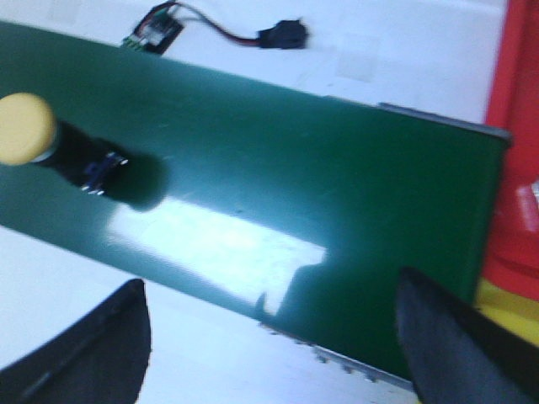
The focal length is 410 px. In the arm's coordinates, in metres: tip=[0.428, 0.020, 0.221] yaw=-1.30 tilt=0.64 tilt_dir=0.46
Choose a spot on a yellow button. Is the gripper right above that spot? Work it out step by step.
Yellow button: at (27, 117)
Going straight down, the gripper lands at: (307, 305)
Gap right in the picture ~ -0.125 m
Gap up in the picture ~ 0.090 m
Picture right, in the arm's axes = (cos(yaw), sin(yaw)) = (cos(-1.30), sin(-1.30)) = (0.267, -0.964)
Picture up, in the arm's axes = (-sin(yaw), cos(yaw)) = (0.964, 0.267)
Move = gap right * picture right + gap up * picture up = -0.125 * (0.267, -0.964) + 0.090 * (0.964, 0.267) = (0.053, 0.145) m
Target = tip + move = (0.428, 0.020) + (0.053, 0.145) = (0.481, 0.165) m
Distance to move = sqrt(0.053**2 + 0.145**2) = 0.154 m
Lined up (within 0.02 m)? 0.154 >= 0.02, so no
